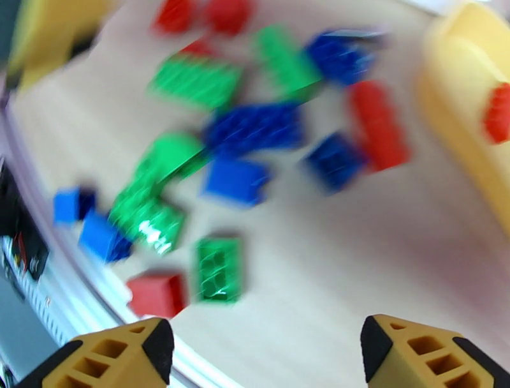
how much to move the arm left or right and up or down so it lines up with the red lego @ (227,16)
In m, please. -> 0.032 m left and 0.138 m up should do it.
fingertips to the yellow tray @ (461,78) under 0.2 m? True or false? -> false
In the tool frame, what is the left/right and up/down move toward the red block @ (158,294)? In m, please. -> To line the gripper up with the red block @ (158,294) in its own frame, it should move 0.080 m left and 0.060 m down.
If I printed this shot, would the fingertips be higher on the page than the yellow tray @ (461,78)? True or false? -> False.
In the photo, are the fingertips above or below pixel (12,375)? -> In the photo, the fingertips are above pixel (12,375).
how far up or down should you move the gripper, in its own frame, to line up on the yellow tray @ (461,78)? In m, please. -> The up/down move of the end effector in its own frame that lines it up with the yellow tray @ (461,78) is 0.107 m up.
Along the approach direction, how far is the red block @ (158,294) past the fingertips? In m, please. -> Around 0.071 m to go.
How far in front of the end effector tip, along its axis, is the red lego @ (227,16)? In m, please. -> The red lego @ (227,16): 0.175 m.
